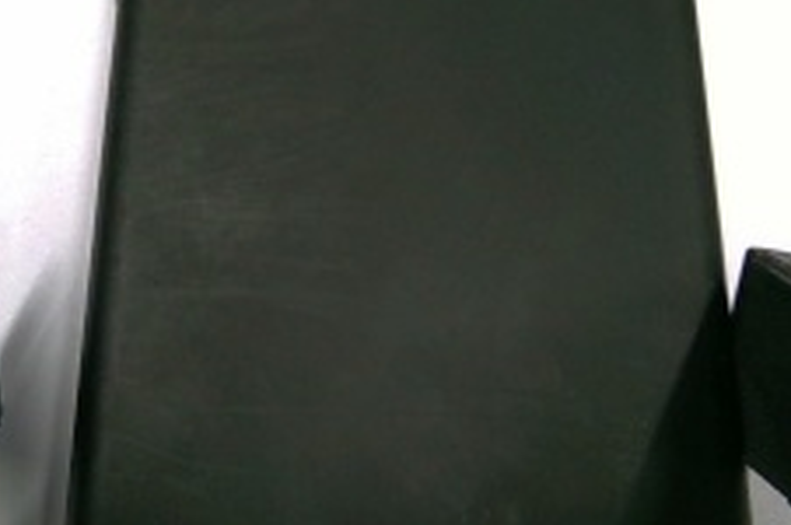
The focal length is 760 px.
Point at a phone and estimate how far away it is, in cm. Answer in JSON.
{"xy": [407, 477], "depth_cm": 8.5}
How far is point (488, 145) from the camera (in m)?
0.095
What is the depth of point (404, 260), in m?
0.091
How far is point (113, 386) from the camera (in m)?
0.086
